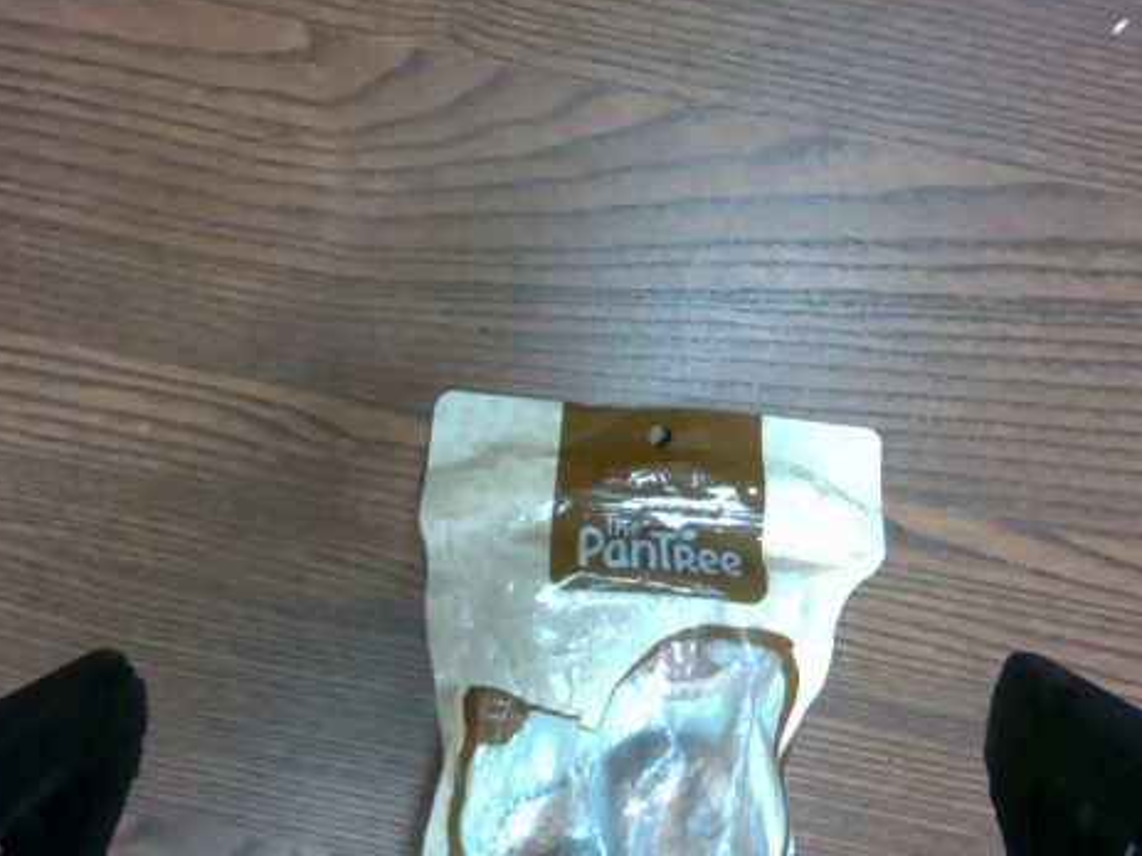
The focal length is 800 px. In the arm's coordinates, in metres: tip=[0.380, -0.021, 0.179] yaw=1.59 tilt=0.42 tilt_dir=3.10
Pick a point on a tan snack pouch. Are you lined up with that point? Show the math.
Tan snack pouch: pixel (654, 536)
Going straight down, the gripper lands at: (538, 501)
Gap right in the picture: about 0.038 m
Gap up in the picture: about -0.011 m
Picture right, in the arm's axes = (cos(yaw), sin(yaw)) = (cos(1.59), sin(1.59)) = (-0.019, 1.000)
Picture up, in the arm's axes = (-sin(yaw), cos(yaw)) = (-1.000, -0.019)
Move = gap right * picture right + gap up * picture up = 0.038 * (-0.019, 1.000) + (-0.011) * (-1.000, -0.019) = (0.010, 0.038) m
New position = tip + move = (0.380, -0.021) + (0.010, 0.038) = (0.390, 0.017) m
Length of the move = sqrt(0.010^2 + 0.038^2) = 0.039 m
Lined up (within 0.02 m)? 0.039 >= 0.02, so no
